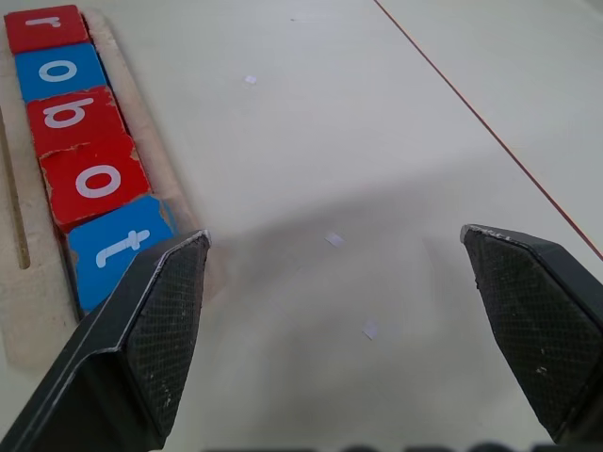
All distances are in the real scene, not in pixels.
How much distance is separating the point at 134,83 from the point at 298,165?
0.082m

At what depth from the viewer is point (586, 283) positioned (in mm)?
64

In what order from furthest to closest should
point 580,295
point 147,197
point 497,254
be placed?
1. point 147,197
2. point 497,254
3. point 580,295

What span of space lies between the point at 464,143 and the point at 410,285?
77 millimetres

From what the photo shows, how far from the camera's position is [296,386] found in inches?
4.03

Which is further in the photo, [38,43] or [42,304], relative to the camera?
[38,43]

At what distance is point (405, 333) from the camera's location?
11.2 centimetres

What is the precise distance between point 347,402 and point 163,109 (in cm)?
13.0

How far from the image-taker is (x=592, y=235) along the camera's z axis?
0.139 metres

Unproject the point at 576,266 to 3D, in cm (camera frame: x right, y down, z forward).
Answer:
(5.1, 0.8, 6.8)

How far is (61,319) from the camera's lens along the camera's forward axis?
0.336 ft

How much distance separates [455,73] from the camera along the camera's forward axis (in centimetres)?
18.5

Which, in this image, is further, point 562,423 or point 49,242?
point 49,242

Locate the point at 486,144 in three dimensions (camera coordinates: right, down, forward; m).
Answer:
(0.083, -0.036, 0.162)

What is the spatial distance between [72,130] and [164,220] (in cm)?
5.6

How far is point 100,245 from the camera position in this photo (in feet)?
0.358

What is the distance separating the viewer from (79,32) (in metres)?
0.166

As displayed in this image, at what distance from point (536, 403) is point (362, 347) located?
4.7cm

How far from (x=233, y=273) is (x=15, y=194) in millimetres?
78

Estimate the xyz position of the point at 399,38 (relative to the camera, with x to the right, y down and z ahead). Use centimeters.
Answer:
(5.6, -10.2, 20.1)

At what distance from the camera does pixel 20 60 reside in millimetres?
153

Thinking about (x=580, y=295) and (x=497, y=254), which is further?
(x=497, y=254)

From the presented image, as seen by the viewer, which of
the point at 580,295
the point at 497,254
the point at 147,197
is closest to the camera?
the point at 580,295
